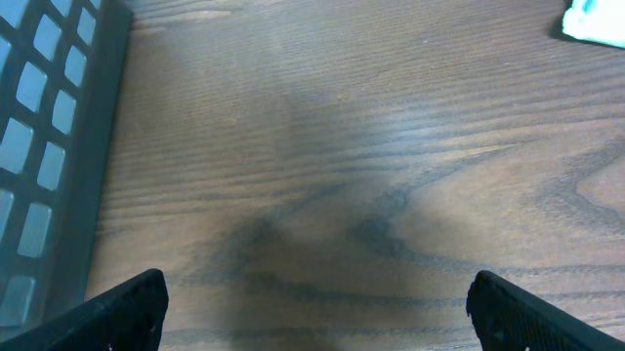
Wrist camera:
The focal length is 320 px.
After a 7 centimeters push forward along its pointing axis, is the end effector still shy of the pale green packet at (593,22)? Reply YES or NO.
YES.
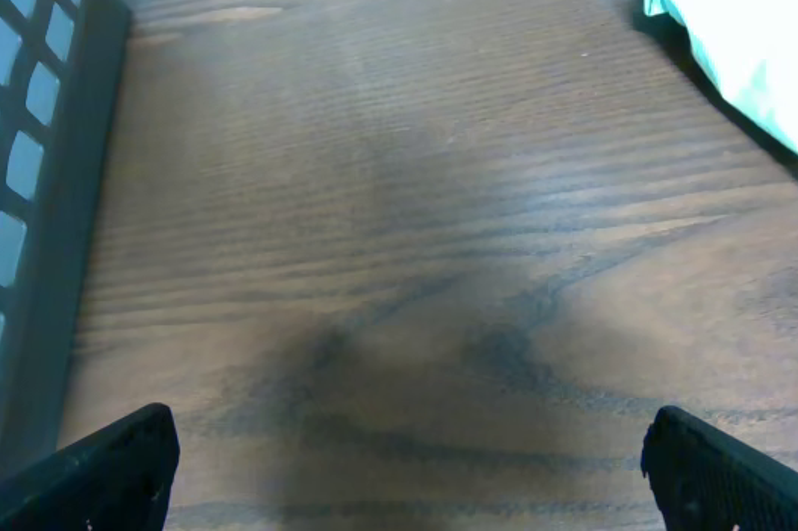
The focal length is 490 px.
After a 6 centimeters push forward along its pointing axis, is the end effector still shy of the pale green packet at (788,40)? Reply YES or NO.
YES.
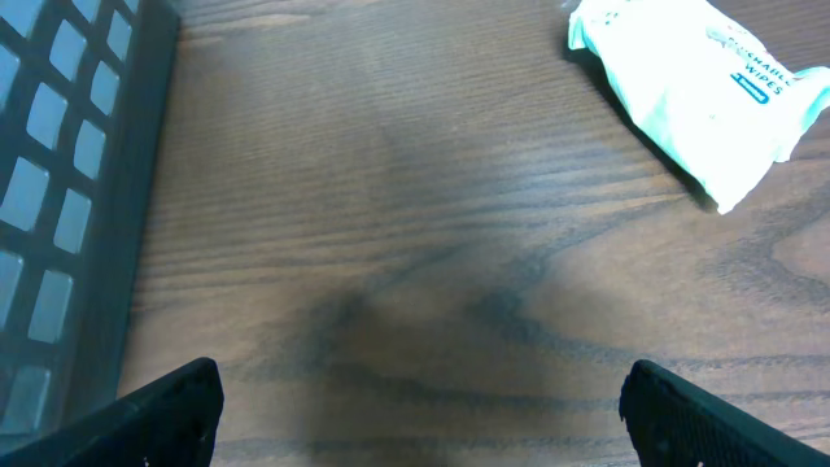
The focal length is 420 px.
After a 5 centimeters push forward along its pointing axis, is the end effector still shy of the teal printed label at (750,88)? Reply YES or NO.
YES.
